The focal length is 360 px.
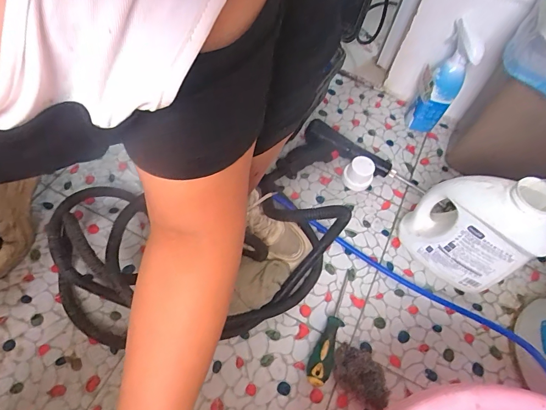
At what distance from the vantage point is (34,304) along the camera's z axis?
1.818 ft

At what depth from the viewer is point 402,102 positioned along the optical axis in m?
0.75

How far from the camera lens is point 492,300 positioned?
0.58 m

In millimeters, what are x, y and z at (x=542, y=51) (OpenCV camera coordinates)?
(278, -158, 374)

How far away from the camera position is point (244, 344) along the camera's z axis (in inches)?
21.87

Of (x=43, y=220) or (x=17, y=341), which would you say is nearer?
(x=17, y=341)

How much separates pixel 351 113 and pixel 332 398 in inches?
21.09

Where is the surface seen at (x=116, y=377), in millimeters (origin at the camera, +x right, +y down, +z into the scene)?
(-220, 243, 510)

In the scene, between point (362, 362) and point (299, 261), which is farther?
point (299, 261)

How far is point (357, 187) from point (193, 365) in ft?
1.56

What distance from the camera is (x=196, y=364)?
0.28m

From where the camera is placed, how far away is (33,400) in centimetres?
49.1

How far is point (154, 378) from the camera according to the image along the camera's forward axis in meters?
0.28

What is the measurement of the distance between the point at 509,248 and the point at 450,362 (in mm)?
204

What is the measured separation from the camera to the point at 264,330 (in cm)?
57.0

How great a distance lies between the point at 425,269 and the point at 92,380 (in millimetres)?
537

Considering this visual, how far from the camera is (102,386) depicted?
19.94 inches

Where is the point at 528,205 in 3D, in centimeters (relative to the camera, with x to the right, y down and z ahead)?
(29.8, 0.0, 42.4)

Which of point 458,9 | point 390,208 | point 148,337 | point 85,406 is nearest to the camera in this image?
point 148,337

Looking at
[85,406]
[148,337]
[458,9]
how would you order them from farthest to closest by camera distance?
[458,9] > [85,406] > [148,337]

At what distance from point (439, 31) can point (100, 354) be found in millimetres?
742

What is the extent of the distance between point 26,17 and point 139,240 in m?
0.50
